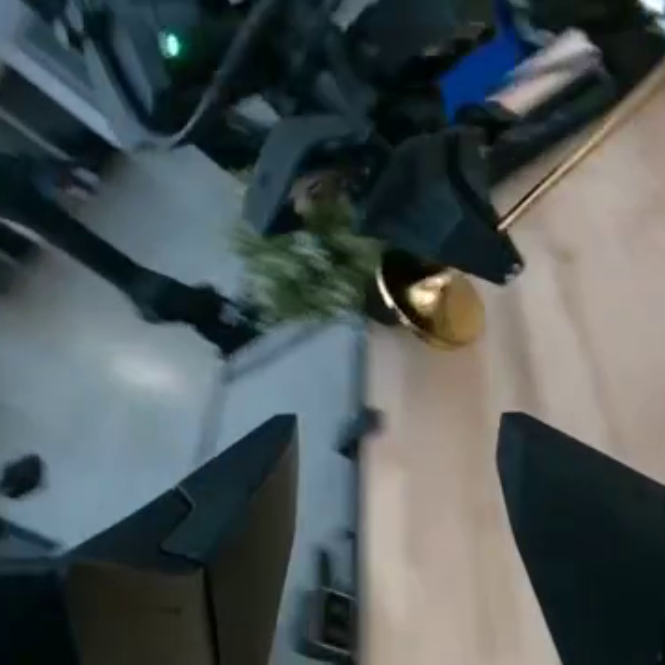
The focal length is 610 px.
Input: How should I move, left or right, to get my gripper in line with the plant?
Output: left
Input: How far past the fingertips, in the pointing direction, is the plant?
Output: 42.7 cm
